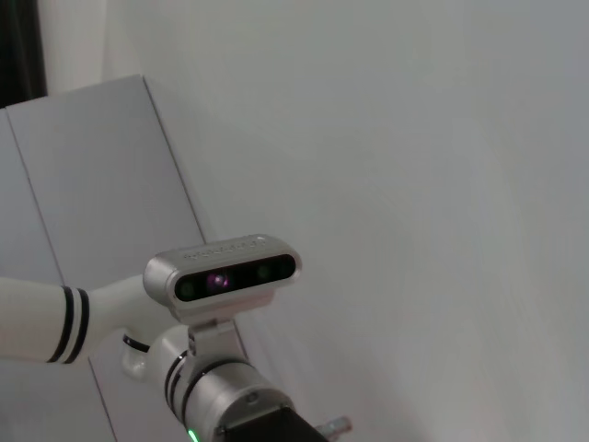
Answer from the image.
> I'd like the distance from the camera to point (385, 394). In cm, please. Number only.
69.4
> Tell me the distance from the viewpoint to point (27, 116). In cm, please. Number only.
107.1
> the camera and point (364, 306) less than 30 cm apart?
No.
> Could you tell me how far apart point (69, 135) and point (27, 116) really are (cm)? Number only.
8.5
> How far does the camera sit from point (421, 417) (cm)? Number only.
64.3
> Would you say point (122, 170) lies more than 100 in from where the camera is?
No.
